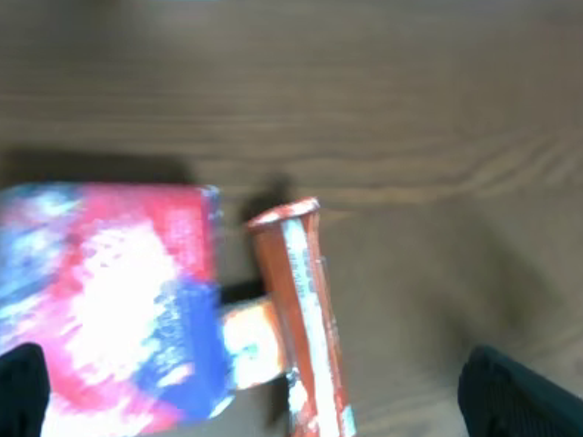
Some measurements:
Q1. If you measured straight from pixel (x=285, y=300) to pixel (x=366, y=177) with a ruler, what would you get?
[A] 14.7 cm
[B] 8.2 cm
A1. A

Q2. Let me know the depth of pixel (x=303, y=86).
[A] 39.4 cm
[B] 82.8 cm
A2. A

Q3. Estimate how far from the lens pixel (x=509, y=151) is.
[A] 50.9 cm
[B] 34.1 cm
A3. A

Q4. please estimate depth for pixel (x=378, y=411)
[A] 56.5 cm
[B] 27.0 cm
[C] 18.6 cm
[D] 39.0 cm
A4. D

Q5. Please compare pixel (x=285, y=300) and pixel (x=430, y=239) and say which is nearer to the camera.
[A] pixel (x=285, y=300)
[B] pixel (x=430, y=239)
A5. A

